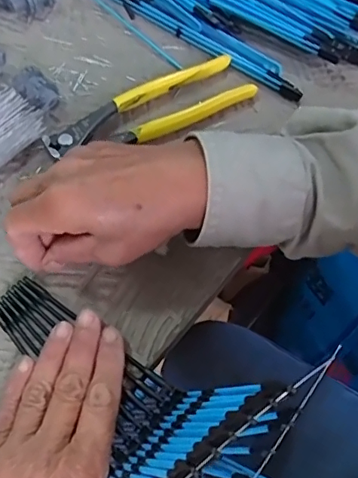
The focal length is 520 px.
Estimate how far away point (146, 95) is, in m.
0.390
